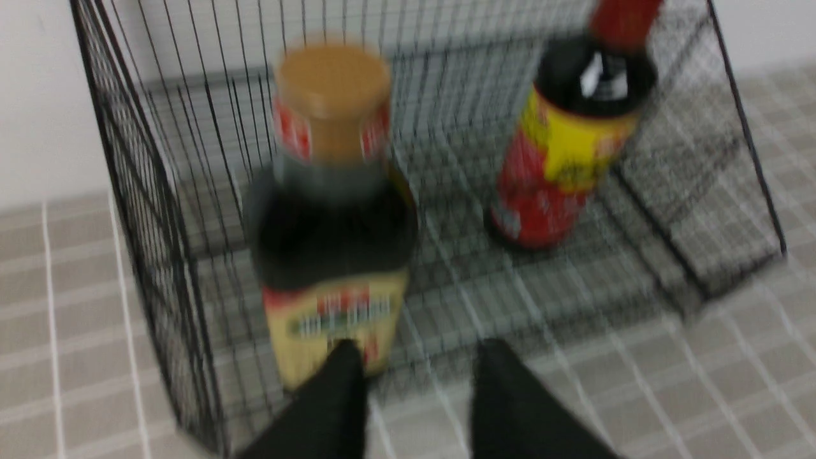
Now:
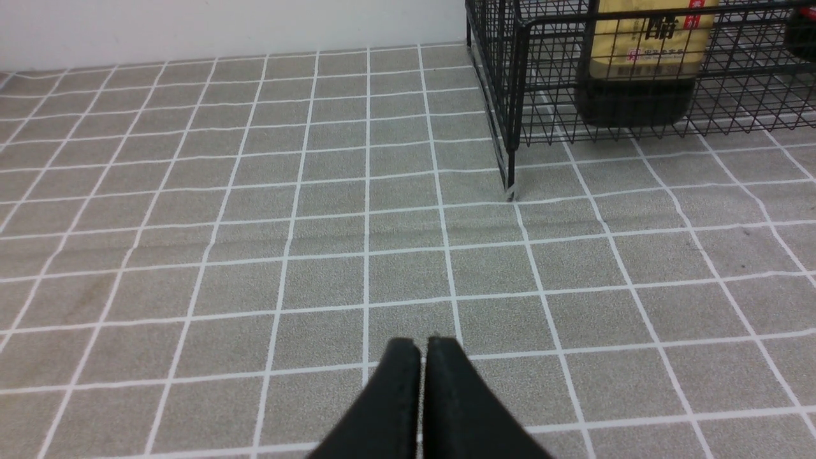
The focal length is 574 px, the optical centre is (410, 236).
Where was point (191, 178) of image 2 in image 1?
out of view
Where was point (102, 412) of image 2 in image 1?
out of view
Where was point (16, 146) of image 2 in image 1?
out of view
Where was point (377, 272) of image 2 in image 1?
out of view
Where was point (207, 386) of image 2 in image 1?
out of view
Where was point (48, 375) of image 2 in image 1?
out of view
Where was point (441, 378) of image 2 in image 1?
on the gripper
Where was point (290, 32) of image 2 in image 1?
out of view
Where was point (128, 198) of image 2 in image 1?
out of view
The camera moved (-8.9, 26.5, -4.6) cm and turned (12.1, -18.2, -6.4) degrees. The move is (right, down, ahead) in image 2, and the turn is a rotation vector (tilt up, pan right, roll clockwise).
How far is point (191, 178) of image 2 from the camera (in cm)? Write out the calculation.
Same point in image 1: out of view, so can't triangulate
Depth by eye ≈ 41.6 cm
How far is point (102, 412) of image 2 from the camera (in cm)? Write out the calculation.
Same point in image 1: out of view, so can't triangulate
Depth by eye ≈ 27.5 cm
